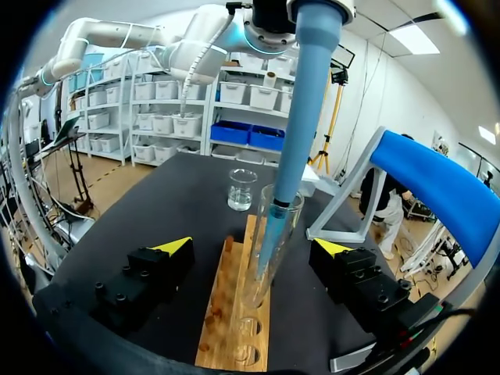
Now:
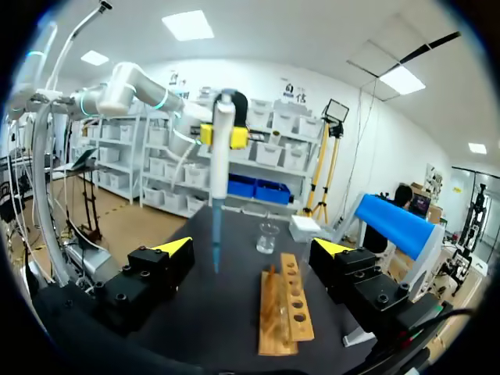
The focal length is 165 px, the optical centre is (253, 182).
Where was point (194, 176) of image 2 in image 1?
[183, 125]
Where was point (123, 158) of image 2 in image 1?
[113, 120]
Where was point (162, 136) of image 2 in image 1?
[148, 89]
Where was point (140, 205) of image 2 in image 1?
[132, 164]
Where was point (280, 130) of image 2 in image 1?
[275, 72]
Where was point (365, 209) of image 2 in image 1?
[384, 152]
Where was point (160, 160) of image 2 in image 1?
[148, 115]
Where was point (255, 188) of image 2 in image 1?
[249, 134]
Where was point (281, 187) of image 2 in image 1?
[279, 133]
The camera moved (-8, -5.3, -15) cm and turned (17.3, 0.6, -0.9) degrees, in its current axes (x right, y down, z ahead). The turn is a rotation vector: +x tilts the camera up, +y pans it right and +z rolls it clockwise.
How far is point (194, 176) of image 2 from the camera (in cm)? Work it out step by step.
Match in image 1: (183, 125)
Lens distortion: too large to triangulate
Estimated depth ≈ 188.0 cm
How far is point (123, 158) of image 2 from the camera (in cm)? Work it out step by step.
Match in image 1: (113, 120)
Lens distortion: too large to triangulate
Estimated depth ≈ 247.4 cm
